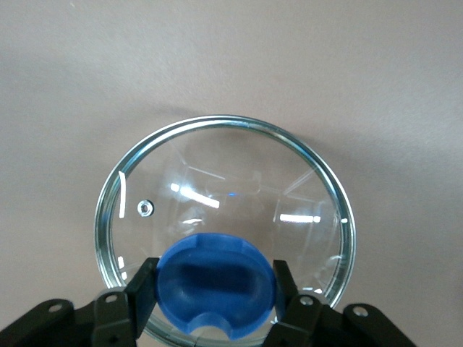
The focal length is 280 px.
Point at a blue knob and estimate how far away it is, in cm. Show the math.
Location: (215, 290)
Edge pixels: (210, 326), (222, 234)
Size in pixels = √((222 - 210)² + (326 - 234)²) = 93 px
Physical size ≈ 4.8 cm
Distance = focal length × physical size / size in pixels = 280 × 4.8 / 93 = 14.5 cm
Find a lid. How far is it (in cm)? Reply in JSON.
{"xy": [224, 181], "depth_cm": 24.9}
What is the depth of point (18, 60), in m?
0.240
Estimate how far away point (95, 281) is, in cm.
29.0
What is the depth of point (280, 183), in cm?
25.1
